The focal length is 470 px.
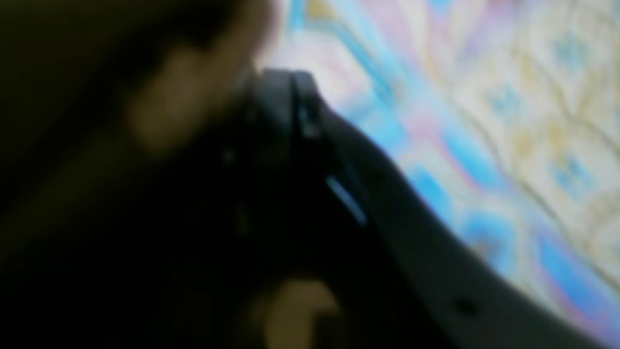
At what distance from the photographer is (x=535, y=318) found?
5.8cm

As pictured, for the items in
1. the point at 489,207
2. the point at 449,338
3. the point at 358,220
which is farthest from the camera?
the point at 489,207

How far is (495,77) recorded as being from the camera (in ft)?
0.46

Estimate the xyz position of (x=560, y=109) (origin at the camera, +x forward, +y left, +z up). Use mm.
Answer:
(141, -73, 20)

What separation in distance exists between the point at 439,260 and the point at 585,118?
0.10 meters

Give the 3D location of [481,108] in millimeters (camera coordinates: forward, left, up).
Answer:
(139, -50, 20)

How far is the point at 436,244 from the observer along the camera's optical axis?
0.226 feet

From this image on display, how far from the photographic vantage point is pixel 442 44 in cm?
14.2

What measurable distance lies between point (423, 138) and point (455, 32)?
0.04 metres

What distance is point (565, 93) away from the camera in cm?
14.2

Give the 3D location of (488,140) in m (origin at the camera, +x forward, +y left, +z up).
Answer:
(0.137, -0.051, 0.010)

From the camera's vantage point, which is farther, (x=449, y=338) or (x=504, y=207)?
(x=504, y=207)

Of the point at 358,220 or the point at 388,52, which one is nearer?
the point at 358,220

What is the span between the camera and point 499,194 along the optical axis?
0.441 ft

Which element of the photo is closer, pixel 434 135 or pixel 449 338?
pixel 449 338

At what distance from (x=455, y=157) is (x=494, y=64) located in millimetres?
33

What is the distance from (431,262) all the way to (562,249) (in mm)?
85

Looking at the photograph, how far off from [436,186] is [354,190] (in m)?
0.06

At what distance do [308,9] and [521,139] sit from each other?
0.07 meters

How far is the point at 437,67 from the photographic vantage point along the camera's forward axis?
140 mm

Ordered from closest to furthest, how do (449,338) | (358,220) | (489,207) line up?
(449,338)
(358,220)
(489,207)

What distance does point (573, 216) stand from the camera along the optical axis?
135 millimetres

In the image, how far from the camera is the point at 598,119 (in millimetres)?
142
